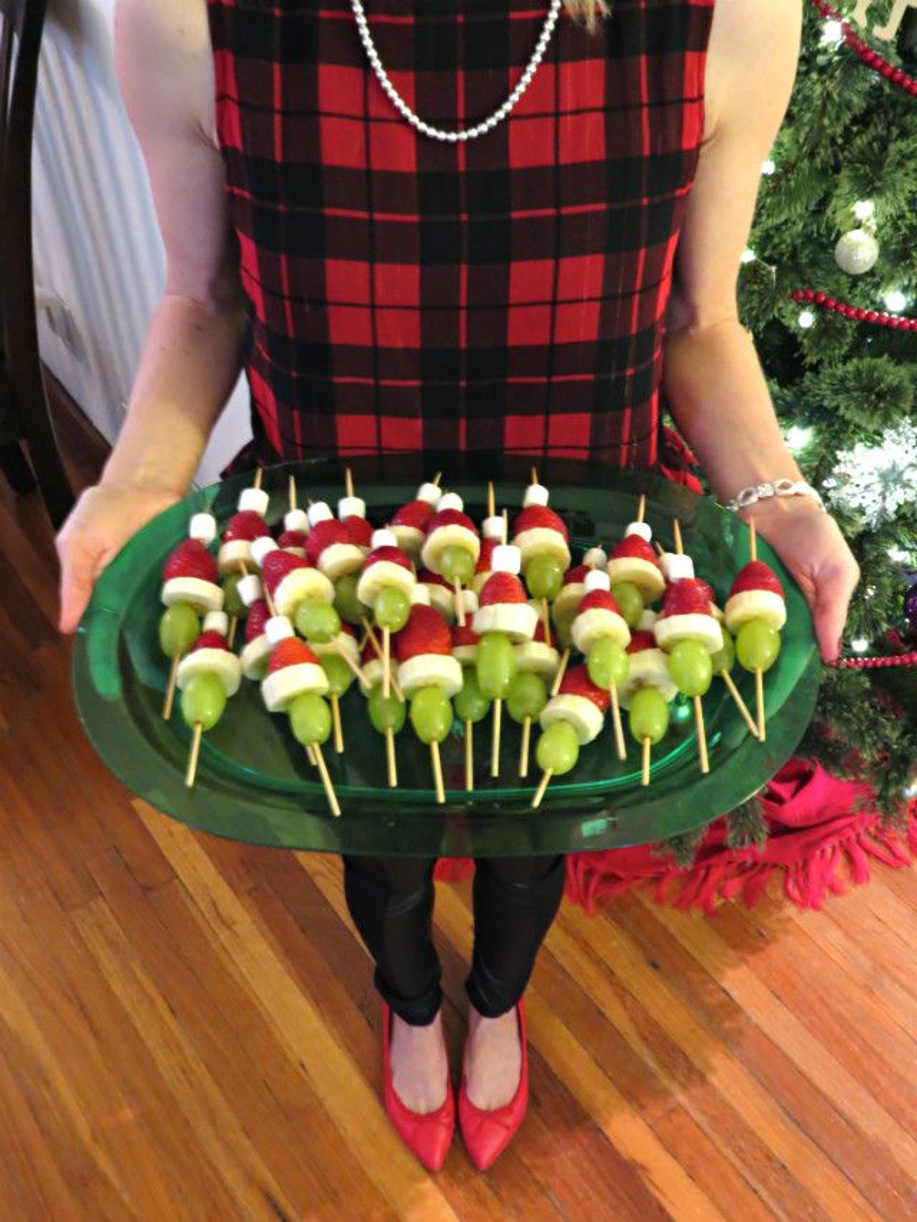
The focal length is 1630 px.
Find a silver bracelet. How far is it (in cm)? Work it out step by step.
Location: (774, 492)
Edges: (724, 504), (817, 490)
Size in the image = sqrt((817 - 724)^2 + (504 - 490)^2) = 94 px
Physical size: about 7.0 cm
Depth = focal length * physical size / size in the image = 1630 * 7.0 / 94 = 121.4 cm
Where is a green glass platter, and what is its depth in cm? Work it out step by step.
Location: (411, 815)
Edges: (79, 701), (818, 678)
Size in the image = sqrt((818 - 79)^2 + (701 - 678)^2) = 739 px
Physical size: about 48.9 cm
Depth = focal length * physical size / size in the image = 1630 * 48.9 / 739 = 107.9 cm
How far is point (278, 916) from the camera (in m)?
1.685
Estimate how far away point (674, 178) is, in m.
1.127
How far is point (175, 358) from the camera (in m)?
1.245
